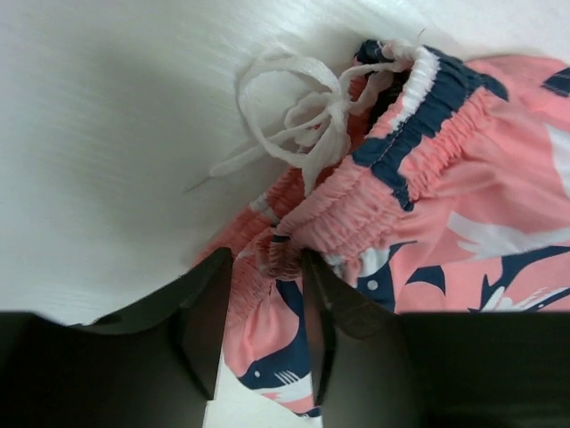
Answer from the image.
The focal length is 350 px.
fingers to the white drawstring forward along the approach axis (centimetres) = 2.4
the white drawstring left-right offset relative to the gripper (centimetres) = right 2.2
